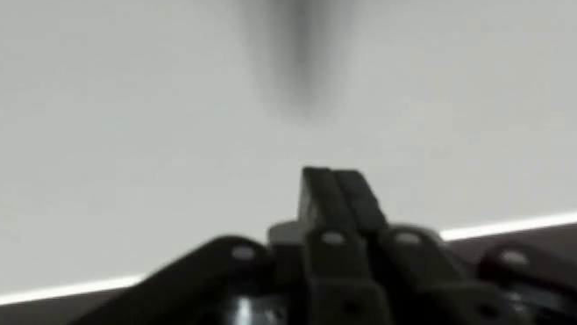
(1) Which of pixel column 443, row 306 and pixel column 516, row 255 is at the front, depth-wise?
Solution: Pixel column 443, row 306.
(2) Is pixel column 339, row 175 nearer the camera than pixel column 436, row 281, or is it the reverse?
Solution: Pixel column 436, row 281.
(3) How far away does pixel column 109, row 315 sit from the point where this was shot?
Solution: 9.9 cm.
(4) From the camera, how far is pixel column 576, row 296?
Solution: 11.5 cm.
